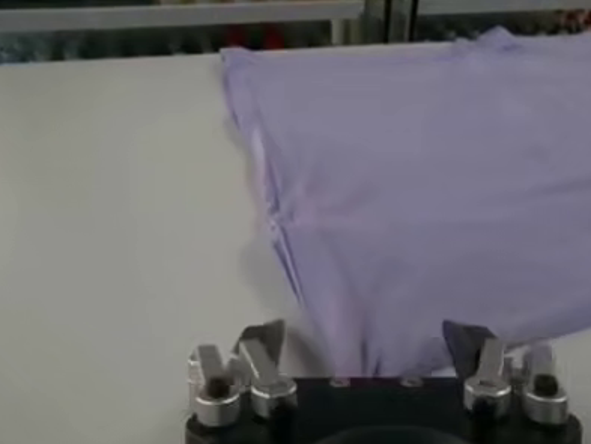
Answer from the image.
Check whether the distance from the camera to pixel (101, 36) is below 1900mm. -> yes
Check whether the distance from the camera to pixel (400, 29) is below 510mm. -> no
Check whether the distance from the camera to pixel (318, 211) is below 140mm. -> no
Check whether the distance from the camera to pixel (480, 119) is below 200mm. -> no
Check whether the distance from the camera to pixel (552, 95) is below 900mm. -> yes
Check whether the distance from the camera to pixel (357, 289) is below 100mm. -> no
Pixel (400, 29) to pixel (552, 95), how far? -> around 608mm
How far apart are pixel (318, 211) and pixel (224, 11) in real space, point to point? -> around 823mm
